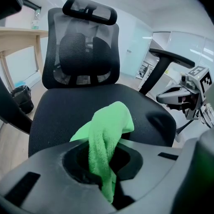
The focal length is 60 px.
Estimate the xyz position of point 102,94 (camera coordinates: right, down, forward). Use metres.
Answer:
(-0.020, -0.052, 0.263)

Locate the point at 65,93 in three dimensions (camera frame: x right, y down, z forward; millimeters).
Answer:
(-162, -51, 213)

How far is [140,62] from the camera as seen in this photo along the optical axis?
7.653 feet

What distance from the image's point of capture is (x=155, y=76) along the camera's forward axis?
0.28m

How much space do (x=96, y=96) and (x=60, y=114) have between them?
14.1 cm

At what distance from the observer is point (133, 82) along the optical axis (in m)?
2.25

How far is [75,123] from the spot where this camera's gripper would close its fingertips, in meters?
0.08

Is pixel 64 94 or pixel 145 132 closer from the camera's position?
pixel 145 132

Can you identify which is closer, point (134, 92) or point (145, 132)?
point (145, 132)

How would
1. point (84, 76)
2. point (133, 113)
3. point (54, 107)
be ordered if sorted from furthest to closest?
point (84, 76) → point (133, 113) → point (54, 107)

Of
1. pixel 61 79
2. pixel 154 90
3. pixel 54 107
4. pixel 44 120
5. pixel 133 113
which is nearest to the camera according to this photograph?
pixel 44 120

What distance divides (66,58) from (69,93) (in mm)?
189

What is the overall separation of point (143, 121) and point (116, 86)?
258 mm

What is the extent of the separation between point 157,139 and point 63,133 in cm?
23.2

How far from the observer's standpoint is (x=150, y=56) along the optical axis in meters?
2.23

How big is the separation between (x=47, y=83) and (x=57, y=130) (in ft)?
0.91

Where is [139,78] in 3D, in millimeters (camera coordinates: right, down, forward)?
(1829, -1547, 3149)

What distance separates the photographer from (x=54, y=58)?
19.1 centimetres

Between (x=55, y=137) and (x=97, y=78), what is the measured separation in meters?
0.45

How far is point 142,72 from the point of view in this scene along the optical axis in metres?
2.86

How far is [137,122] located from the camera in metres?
0.17

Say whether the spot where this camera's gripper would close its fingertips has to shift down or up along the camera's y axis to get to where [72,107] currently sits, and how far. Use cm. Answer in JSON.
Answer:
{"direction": "up", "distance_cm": 5.0}

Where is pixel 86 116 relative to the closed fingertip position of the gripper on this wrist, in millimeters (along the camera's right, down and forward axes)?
(-52, -26, 48)

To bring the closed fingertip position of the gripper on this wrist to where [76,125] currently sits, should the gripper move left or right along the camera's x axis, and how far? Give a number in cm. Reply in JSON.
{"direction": "left", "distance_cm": 7.0}

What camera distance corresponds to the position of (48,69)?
0.20 m

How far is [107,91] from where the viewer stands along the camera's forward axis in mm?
294

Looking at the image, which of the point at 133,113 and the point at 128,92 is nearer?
the point at 133,113
